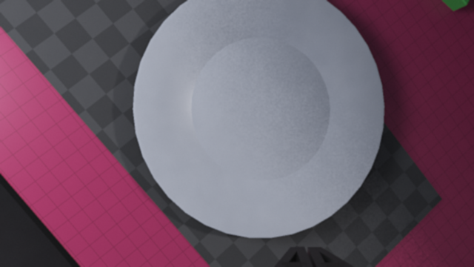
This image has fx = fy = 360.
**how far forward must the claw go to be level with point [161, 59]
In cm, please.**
24.8 centimeters.

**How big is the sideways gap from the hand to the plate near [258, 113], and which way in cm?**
About 0.1 centimeters left, I think.

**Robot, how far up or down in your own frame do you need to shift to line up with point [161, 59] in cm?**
That's 4.8 centimeters up, gripper frame.

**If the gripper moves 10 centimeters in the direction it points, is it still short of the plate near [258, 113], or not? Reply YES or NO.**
YES

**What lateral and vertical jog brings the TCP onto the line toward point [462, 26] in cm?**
Shift it 23.4 centimeters right and 8.2 centimeters up.

